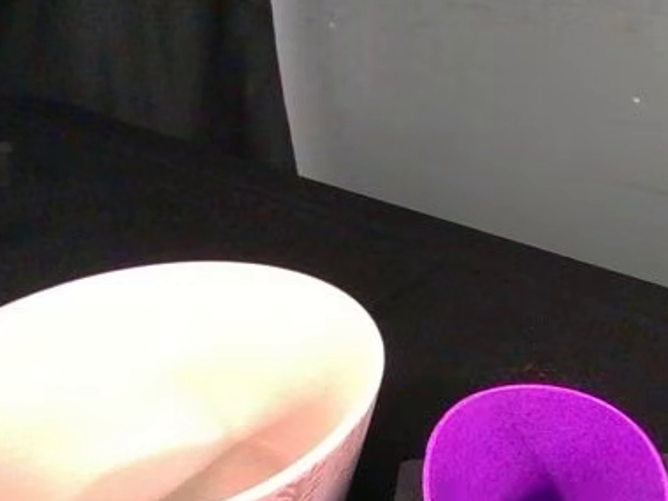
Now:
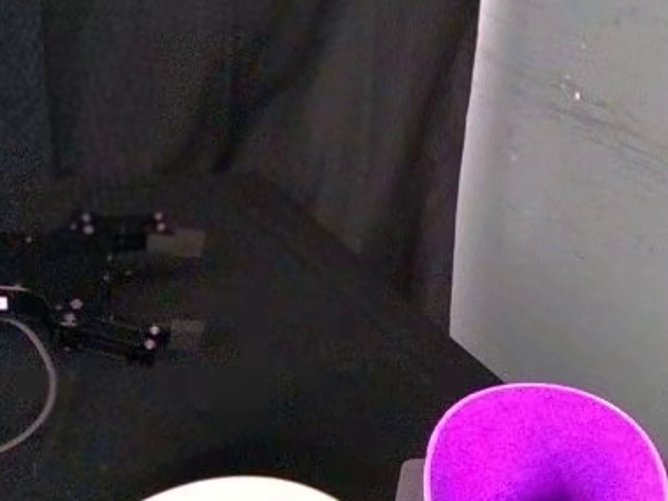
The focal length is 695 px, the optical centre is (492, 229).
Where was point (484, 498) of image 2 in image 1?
moved
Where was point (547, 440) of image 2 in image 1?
moved
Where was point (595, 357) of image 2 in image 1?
[470, 209]
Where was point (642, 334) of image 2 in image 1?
[513, 167]
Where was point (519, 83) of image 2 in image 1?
out of view
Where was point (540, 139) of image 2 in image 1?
out of view
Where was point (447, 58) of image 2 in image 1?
out of view
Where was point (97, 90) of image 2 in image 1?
out of view
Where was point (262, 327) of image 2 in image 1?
[90, 215]
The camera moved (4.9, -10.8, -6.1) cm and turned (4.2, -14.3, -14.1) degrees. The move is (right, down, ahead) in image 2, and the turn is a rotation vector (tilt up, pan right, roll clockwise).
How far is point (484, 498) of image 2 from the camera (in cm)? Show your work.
Same point in image 1: it moved, so can't triangulate
Estimated depth ~ 16.2 cm
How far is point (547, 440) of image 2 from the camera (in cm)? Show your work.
Same point in image 1: it moved, so can't triangulate
Estimated depth ~ 16.0 cm
